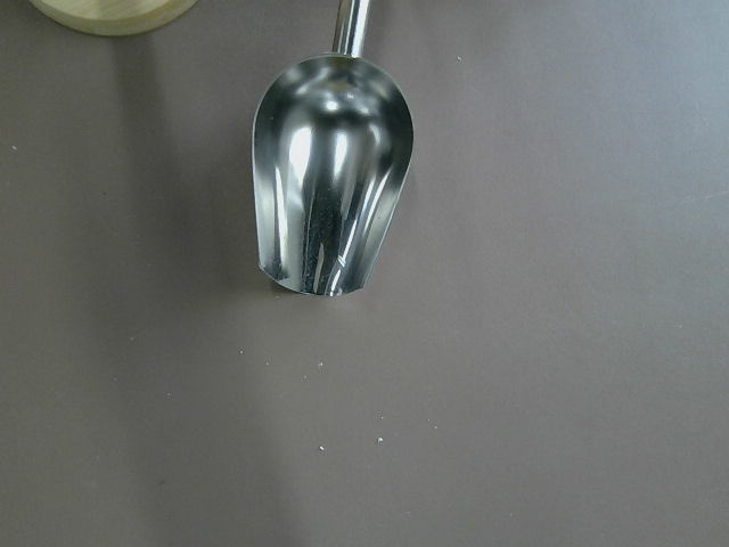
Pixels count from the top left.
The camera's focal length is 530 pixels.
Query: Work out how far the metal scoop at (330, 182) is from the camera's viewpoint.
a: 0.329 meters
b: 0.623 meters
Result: a: 0.329 meters
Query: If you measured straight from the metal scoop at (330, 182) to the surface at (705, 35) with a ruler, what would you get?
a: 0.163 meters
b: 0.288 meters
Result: b: 0.288 meters
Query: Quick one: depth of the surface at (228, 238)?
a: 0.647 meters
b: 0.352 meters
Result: b: 0.352 meters
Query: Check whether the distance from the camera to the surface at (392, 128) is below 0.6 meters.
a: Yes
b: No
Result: a: Yes
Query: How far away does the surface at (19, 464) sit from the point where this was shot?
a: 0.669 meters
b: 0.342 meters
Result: b: 0.342 meters
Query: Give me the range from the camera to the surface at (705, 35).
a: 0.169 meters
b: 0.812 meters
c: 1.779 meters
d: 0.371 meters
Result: d: 0.371 meters
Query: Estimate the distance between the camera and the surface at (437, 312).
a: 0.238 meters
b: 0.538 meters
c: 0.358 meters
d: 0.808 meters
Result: c: 0.358 meters
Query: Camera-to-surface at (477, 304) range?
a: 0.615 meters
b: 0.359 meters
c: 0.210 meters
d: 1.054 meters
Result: b: 0.359 meters
